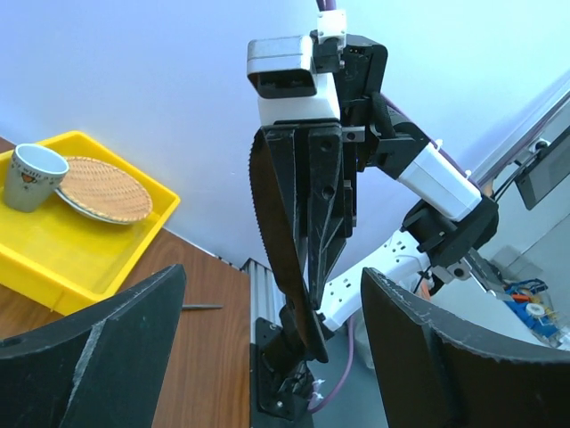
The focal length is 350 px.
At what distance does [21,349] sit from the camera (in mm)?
63

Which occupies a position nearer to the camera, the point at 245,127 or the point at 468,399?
the point at 468,399

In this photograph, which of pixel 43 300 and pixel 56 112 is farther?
pixel 56 112

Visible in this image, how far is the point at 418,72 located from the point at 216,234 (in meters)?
0.564

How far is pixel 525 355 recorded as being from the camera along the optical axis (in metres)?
0.058

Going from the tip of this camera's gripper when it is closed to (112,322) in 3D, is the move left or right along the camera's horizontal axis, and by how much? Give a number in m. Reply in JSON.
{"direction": "left", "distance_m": 0.036}

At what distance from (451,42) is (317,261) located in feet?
2.131

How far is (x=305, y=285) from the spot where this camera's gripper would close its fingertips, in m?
0.093

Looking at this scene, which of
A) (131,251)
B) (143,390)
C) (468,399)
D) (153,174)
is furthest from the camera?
(153,174)

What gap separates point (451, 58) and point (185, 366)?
744 mm

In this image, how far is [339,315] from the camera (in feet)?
1.815

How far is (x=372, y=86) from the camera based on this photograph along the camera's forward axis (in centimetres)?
31.7

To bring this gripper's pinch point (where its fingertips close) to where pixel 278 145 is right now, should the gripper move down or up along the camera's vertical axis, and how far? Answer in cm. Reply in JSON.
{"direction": "up", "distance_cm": 7.4}

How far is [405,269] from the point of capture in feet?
1.782

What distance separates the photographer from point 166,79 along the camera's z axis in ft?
2.201

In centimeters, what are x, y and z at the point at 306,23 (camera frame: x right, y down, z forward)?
(3.0, -36.3, 64.9)

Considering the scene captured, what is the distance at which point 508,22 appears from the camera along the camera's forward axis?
0.670 m

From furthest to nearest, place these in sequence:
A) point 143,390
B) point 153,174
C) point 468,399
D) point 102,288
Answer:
point 153,174 > point 102,288 > point 143,390 > point 468,399

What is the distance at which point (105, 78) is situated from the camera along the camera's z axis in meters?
0.659

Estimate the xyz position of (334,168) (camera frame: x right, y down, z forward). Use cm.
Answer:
(3.0, -3.3, 24.3)

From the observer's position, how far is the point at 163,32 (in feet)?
2.080

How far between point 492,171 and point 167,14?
757mm

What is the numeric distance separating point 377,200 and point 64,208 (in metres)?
0.636

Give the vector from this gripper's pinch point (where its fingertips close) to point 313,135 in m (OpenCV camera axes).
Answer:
(0.023, -0.080, 0.090)

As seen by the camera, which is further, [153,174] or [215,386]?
[153,174]

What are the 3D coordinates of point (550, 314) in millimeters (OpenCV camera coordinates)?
(1735, 649, 2289)

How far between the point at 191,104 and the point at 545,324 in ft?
8.247
